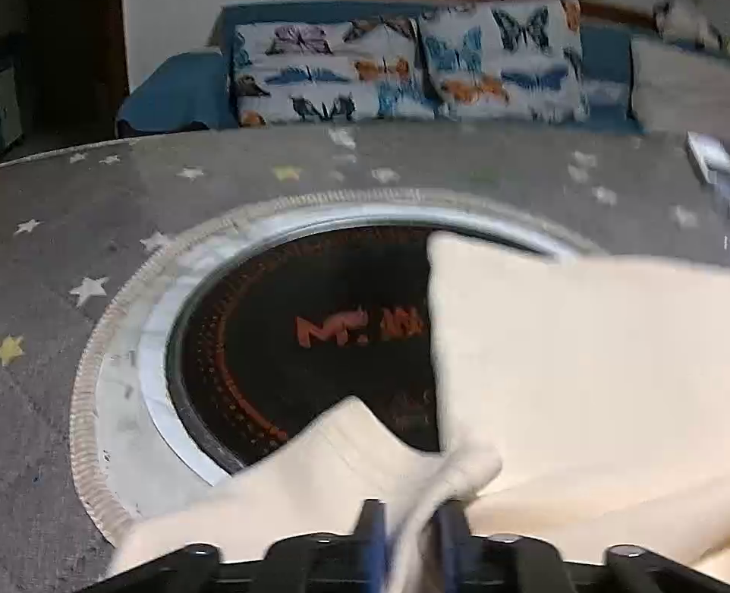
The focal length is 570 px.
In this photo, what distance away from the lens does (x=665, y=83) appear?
1.94 metres

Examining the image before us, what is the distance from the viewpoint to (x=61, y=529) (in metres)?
0.17

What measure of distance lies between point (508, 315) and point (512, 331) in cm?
1.3

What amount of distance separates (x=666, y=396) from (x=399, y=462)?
5.18 inches

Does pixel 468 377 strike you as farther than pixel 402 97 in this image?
No

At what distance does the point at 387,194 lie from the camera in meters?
0.41

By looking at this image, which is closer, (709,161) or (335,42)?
(709,161)

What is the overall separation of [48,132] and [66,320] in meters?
3.40

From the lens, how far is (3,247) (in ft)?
1.17

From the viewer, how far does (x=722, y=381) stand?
0.23 m

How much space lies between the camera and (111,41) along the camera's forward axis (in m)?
1.82

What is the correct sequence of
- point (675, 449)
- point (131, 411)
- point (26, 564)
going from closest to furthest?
point (26, 564) → point (675, 449) → point (131, 411)

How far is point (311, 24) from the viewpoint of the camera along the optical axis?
5.787 ft

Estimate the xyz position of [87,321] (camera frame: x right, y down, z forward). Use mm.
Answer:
(-149, 9, 277)

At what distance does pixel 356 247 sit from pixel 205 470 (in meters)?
0.18

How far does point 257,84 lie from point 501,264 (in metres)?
1.58

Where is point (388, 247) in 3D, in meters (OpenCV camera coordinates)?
(0.014, -0.030, 0.346)

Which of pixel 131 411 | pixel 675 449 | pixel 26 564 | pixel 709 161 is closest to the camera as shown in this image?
pixel 26 564

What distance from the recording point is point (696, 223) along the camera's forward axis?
0.40 m

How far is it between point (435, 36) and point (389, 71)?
228mm

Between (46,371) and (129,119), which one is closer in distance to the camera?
(46,371)

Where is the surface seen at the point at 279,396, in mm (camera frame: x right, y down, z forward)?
(-37, 42, 237)

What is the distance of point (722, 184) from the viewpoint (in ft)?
1.50
